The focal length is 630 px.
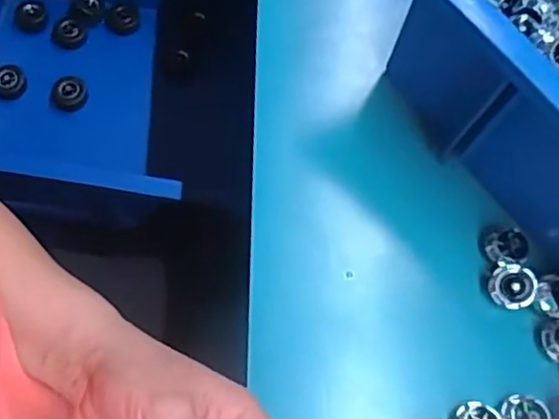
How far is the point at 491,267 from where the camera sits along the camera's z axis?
413 millimetres

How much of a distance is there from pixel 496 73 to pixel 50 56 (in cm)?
54.9

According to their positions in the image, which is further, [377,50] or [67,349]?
[377,50]

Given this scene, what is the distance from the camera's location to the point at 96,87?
2.364 feet

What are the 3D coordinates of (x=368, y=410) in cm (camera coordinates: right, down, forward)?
(4.9, 11.6, 36.8)

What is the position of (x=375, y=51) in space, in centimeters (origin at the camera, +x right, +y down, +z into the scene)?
(6.3, -10.8, 46.3)

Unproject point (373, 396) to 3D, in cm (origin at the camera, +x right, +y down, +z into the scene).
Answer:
(5.2, 10.8, 37.1)

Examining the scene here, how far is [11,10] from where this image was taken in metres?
0.74

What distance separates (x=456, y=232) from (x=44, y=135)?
0.47m

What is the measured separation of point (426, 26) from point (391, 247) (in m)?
0.13

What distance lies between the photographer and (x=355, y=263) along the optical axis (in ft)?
1.33

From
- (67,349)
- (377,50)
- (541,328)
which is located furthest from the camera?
(377,50)

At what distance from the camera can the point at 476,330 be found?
400mm

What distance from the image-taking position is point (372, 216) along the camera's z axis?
426 mm

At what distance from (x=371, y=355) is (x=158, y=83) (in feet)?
1.45

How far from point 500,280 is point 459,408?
81 millimetres

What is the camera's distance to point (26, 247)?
1.148ft

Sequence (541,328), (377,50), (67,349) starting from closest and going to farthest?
(67,349) < (541,328) < (377,50)

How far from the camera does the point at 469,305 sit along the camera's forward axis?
0.41m

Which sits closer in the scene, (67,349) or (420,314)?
(67,349)

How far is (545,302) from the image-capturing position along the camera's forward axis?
1.308 feet

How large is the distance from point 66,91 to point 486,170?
471 mm
